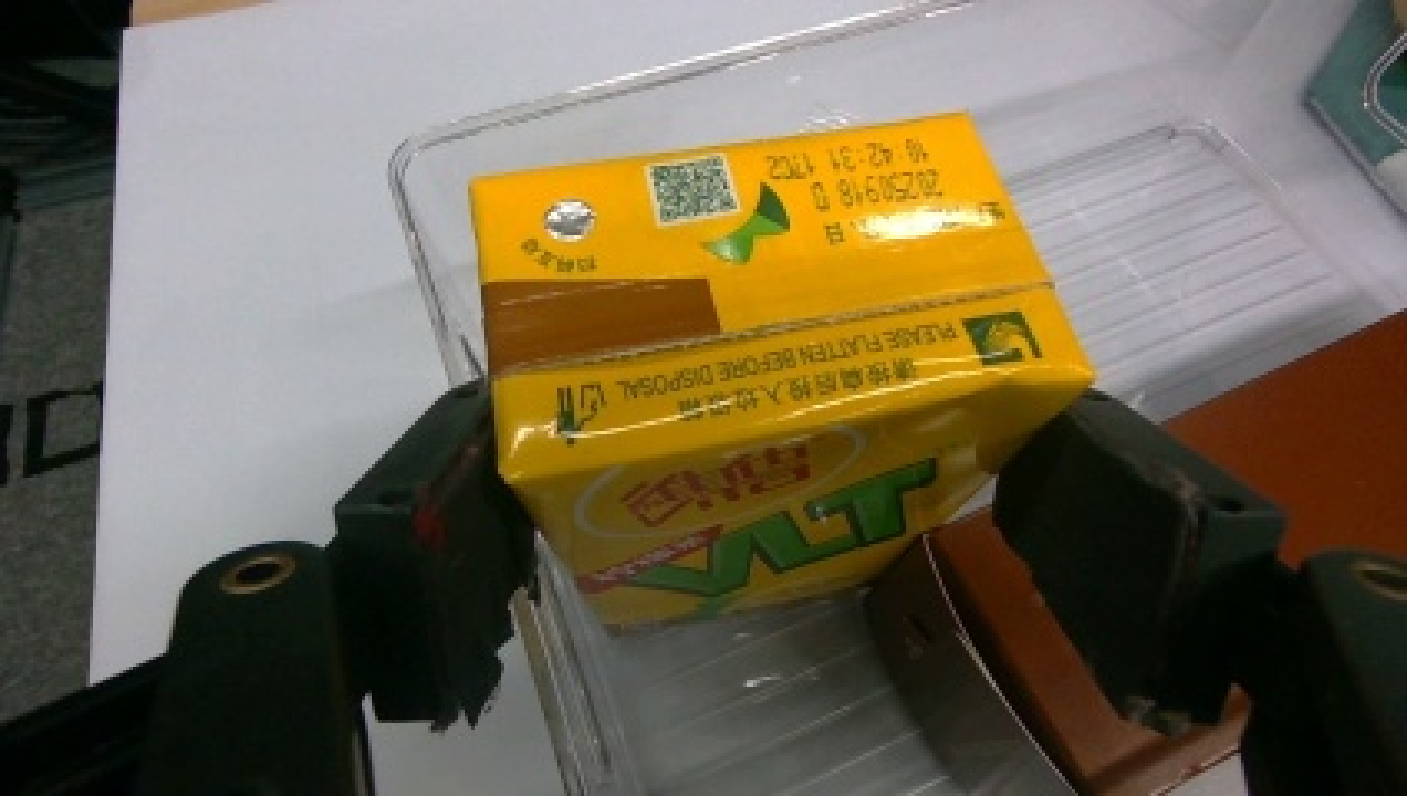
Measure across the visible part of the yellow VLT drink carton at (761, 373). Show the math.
Real size ≈ 5.5 cm
Opposite edges: (495, 409), (1074, 332)
Apparent size = √((1074 − 495)² + (409 − 332)²) = 584 px
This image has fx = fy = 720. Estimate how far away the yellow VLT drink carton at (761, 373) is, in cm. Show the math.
Depth = focal length × real size ÷ apparent size = 720 × 5.5 ÷ 584 = 6.8 cm
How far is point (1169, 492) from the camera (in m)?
0.067
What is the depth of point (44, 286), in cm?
102.1
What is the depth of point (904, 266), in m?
0.071
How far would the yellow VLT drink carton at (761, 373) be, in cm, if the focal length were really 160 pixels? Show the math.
Depth = focal length × real size ÷ apparent size = 160 × 5.5 ÷ 584 = 1.5 cm
